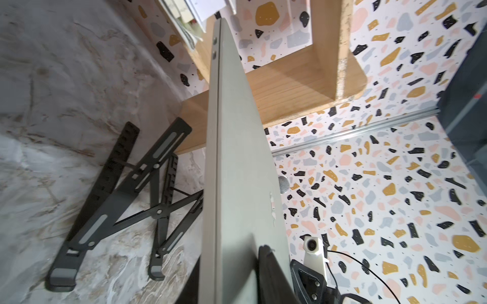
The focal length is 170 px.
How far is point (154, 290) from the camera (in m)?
0.335
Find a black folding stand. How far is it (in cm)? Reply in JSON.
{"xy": [107, 203], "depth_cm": 21.7}
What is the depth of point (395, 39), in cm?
53.5
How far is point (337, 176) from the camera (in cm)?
83.2
